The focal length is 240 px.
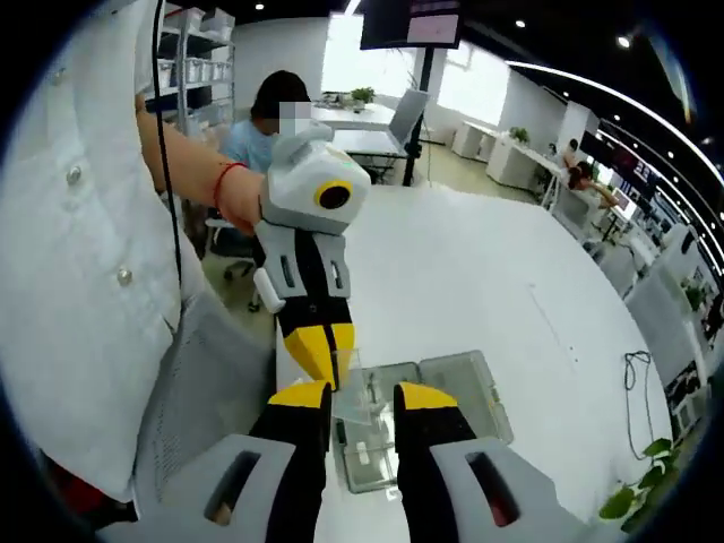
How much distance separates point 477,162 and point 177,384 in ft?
17.11

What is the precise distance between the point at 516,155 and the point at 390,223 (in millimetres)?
3690

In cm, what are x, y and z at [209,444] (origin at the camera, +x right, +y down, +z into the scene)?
(-16.8, 18.4, 17.4)

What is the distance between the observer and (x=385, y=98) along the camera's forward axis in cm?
354.3

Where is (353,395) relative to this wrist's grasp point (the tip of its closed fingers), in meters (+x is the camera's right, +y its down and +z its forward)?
(-0.010, 0.015, 0.016)

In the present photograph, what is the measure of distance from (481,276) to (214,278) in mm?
1470

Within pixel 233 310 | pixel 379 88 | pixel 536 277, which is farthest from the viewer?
pixel 379 88

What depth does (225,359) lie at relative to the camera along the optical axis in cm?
25.0

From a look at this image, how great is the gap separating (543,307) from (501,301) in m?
0.14

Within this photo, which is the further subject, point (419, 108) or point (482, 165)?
point (482, 165)

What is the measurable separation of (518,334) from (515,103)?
5.95 meters

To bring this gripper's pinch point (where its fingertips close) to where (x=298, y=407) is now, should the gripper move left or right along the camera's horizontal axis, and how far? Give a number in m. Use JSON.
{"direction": "left", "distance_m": 0.029}

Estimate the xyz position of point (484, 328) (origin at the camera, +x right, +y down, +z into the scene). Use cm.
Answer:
(23.1, 9.8, 40.5)

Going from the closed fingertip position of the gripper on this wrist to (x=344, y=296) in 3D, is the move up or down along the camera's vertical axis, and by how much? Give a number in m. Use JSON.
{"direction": "up", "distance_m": 0.046}

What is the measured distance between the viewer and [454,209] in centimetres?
72.3

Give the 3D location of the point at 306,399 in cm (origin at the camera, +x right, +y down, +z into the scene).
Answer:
(-2.3, 4.9, 8.5)

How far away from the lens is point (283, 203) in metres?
0.15

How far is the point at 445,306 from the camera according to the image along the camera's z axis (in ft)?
1.43

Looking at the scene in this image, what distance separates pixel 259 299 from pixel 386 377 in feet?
3.66

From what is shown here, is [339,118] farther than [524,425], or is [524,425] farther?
[339,118]

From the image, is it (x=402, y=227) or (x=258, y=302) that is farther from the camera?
(x=258, y=302)

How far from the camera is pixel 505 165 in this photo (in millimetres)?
2985

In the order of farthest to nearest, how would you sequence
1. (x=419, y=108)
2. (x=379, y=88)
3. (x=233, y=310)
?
(x=379, y=88) > (x=233, y=310) > (x=419, y=108)

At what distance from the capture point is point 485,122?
3.94 metres

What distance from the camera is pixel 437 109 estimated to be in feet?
12.61

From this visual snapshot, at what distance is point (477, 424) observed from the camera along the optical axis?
0.848 ft

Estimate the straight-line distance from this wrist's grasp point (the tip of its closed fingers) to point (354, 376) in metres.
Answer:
0.02
